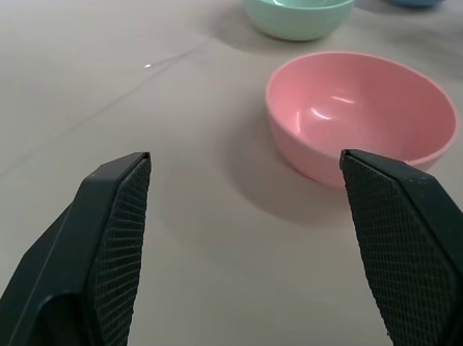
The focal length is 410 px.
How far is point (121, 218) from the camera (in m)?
0.075
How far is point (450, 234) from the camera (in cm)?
6.4
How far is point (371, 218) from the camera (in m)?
0.087
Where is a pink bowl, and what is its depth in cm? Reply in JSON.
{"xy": [334, 102], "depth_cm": 34.4}
